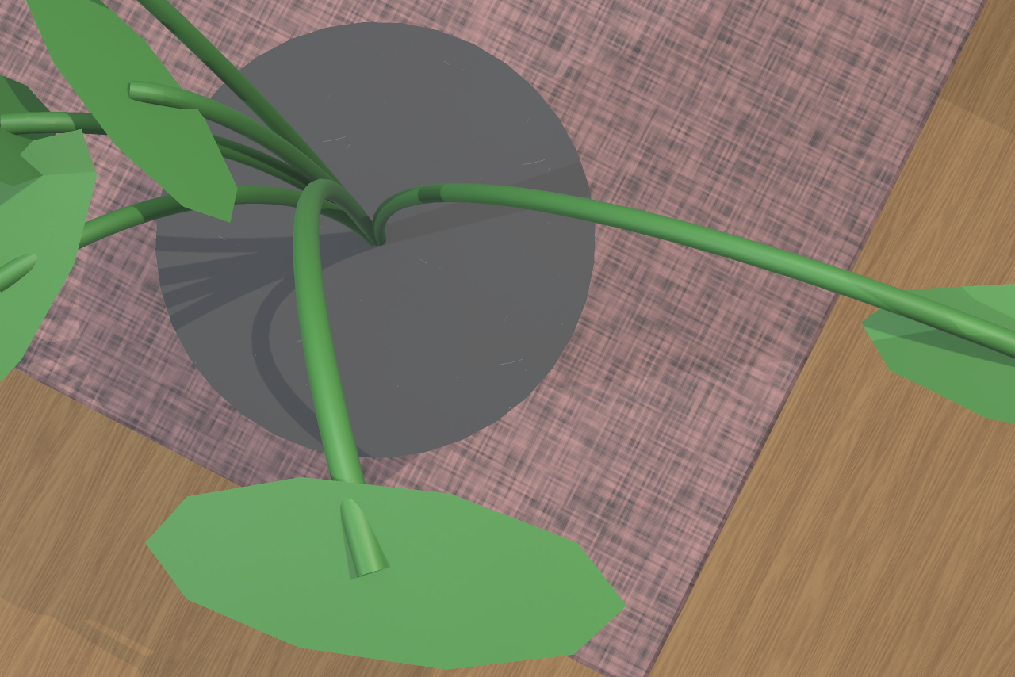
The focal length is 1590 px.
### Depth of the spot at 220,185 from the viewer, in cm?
~29.4cm

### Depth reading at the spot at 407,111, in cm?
~48.1cm

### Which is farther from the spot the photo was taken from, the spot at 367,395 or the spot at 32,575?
the spot at 32,575

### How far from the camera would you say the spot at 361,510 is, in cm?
~19.3cm

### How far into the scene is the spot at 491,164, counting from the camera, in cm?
~47.9cm

